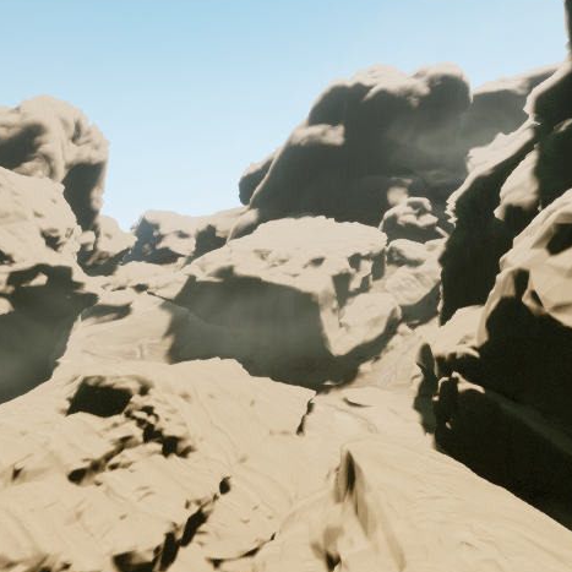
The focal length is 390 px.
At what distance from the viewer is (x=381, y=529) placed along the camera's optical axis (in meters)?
10.2

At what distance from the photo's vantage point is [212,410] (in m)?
24.9

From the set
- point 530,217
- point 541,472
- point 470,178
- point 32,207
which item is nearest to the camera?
point 541,472

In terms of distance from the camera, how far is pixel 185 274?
57.6 m

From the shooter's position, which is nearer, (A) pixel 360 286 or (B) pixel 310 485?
(B) pixel 310 485

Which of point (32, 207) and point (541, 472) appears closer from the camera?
point (541, 472)

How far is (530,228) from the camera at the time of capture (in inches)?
708

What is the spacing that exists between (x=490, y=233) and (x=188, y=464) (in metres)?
23.7

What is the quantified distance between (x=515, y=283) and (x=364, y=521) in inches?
452

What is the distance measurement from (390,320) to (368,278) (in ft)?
24.4

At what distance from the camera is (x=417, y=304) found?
50.8 m

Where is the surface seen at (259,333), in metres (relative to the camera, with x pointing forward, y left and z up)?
(56.14, 3.78, -6.50)

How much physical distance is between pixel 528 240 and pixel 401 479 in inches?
468

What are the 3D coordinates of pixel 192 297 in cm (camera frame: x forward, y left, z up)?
(5768, 1357, -136)

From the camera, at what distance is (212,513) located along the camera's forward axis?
19.7 metres

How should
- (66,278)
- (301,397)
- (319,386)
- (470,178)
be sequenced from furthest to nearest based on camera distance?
(66,278), (319,386), (301,397), (470,178)

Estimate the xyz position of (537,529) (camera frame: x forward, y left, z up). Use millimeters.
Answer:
(9843, -6038, -5798)

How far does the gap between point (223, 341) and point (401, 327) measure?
29955mm

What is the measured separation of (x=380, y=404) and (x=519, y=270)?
24583 mm

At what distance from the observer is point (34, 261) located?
161 feet

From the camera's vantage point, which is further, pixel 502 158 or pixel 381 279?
pixel 381 279

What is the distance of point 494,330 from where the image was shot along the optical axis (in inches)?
694

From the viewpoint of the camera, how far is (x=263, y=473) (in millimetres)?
23860
